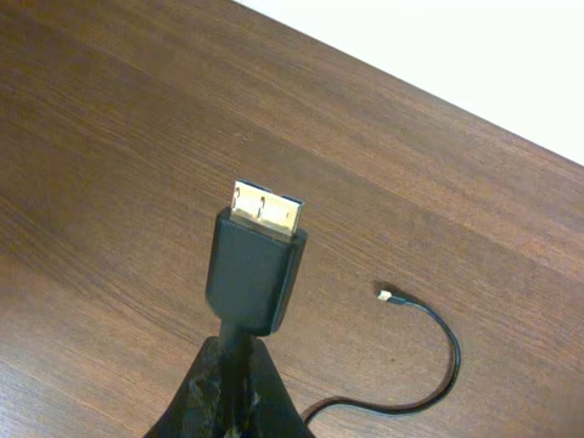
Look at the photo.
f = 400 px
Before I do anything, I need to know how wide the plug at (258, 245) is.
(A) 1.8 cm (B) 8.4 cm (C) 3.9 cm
(A) 1.8 cm

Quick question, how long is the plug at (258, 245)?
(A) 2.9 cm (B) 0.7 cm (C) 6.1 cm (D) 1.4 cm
(A) 2.9 cm

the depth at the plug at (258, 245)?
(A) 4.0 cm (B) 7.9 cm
(B) 7.9 cm

